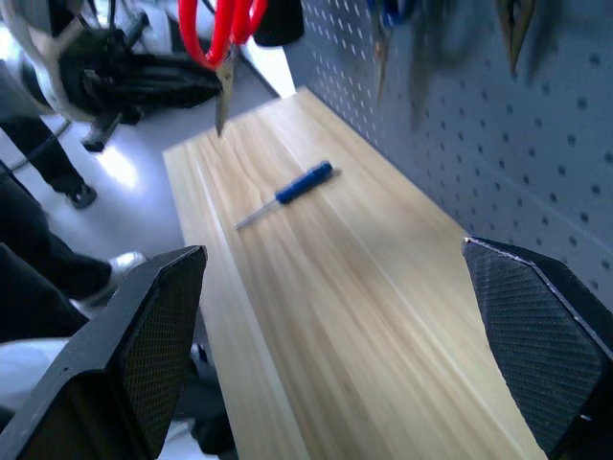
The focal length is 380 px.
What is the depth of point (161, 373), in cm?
7.2
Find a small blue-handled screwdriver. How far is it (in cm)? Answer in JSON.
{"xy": [318, 174], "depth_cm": 50.5}
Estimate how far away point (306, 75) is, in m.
0.670
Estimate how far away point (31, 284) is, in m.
0.784
